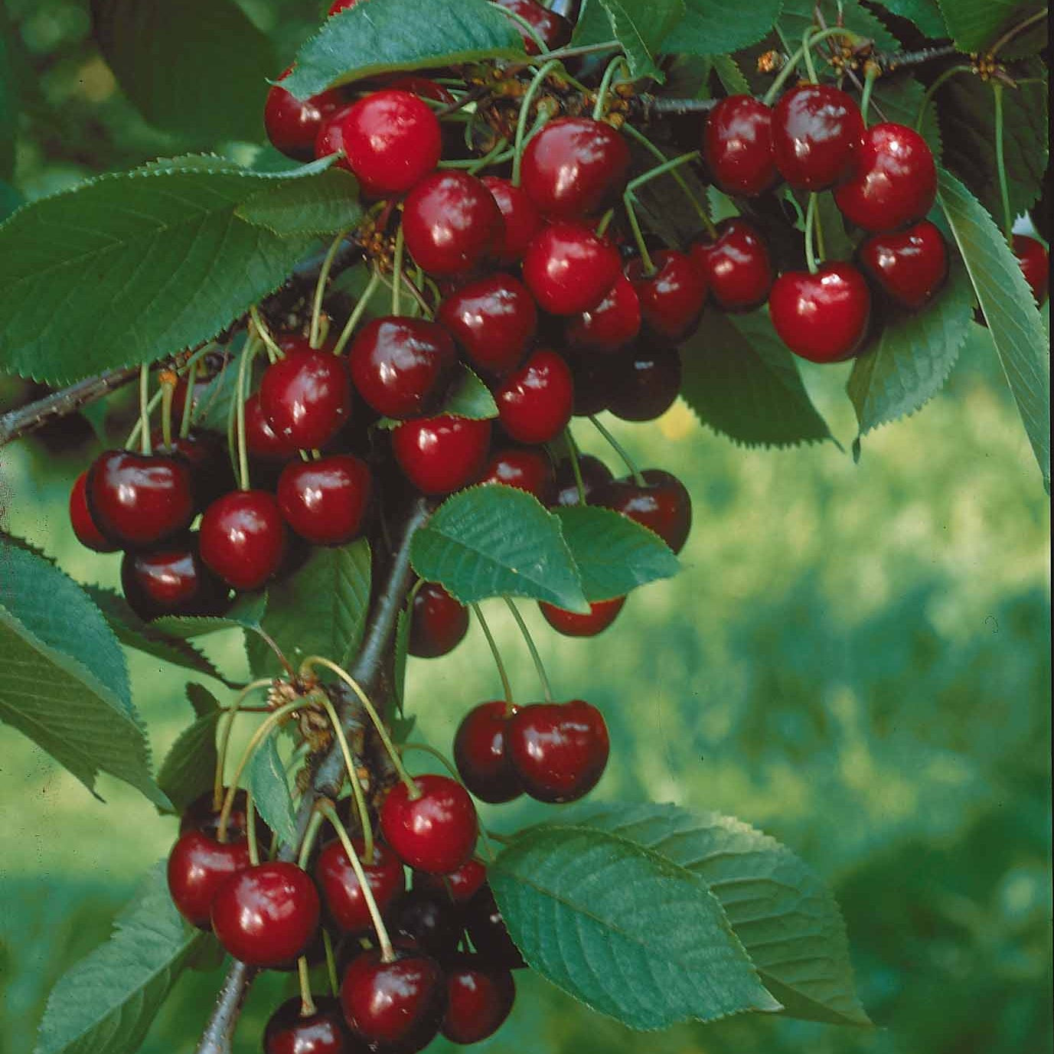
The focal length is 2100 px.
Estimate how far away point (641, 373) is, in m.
0.530
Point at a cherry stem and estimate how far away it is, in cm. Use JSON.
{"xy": [531, 649], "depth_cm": 51.5}
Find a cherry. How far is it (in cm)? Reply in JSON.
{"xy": [383, 141], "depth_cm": 46.0}
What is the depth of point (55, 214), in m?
0.441
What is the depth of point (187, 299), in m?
0.466
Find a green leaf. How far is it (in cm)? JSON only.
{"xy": [755, 902], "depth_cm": 52.9}
